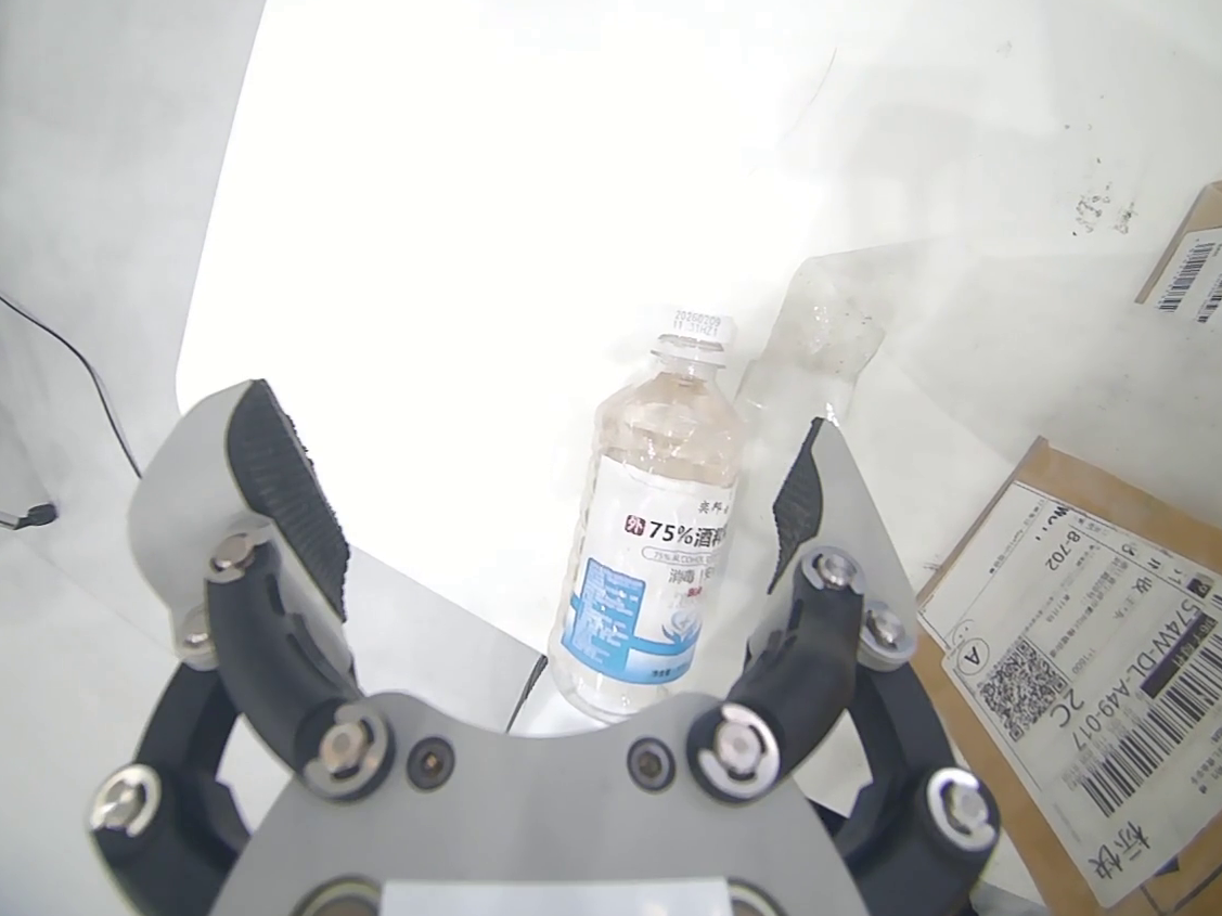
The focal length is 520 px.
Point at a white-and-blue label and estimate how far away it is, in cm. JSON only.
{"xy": [655, 534], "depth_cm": 20.2}
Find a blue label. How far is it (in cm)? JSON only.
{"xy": [602, 621], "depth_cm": 21.3}
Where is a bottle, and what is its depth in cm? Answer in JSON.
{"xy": [669, 442], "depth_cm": 20.0}
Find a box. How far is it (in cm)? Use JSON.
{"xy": [1089, 654], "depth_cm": 14.7}
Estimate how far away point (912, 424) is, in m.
0.23
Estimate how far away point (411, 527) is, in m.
0.30
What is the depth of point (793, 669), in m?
0.07
